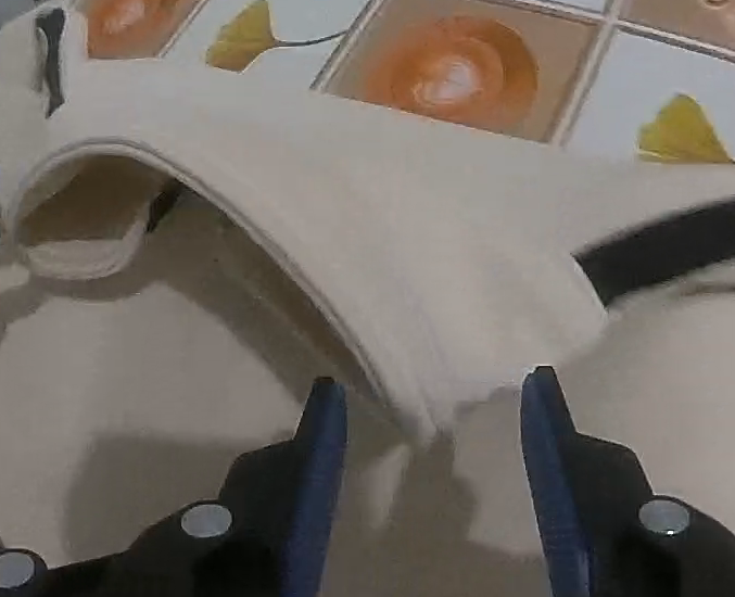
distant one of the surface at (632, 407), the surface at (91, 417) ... surface at (91, 417)
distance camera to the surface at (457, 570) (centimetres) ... 16
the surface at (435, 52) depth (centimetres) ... 25
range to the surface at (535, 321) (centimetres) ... 16
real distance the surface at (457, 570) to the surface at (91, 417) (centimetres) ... 14
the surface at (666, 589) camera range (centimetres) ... 7
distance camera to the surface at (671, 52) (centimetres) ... 22
